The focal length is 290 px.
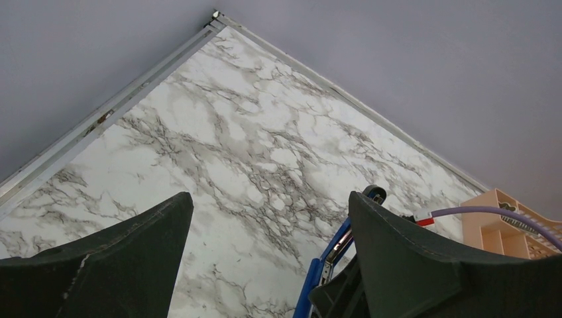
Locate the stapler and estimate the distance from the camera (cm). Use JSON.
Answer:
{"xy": [321, 268], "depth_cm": 43.9}

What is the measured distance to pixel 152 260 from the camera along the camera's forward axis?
0.10m

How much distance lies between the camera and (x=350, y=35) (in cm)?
62.6

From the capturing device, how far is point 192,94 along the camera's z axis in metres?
0.53

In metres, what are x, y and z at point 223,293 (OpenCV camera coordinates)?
(-0.083, 0.179, 0.389)

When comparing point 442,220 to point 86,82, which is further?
point 442,220

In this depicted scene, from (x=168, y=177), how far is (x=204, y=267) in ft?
0.47

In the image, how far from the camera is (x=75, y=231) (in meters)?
0.36

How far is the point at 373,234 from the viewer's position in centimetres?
11.2

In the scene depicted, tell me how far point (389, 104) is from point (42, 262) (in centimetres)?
74.6

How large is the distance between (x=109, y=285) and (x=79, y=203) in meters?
0.37

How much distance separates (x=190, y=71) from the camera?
0.56m

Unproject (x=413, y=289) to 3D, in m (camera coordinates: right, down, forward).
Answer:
(0.036, 0.035, 0.078)

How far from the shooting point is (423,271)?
73 mm

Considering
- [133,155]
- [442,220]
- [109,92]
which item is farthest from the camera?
[442,220]

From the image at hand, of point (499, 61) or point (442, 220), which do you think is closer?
point (499, 61)

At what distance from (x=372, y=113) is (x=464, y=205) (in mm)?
313

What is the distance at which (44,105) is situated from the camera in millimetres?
374

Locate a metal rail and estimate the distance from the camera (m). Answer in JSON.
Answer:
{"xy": [106, 116], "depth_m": 0.455}
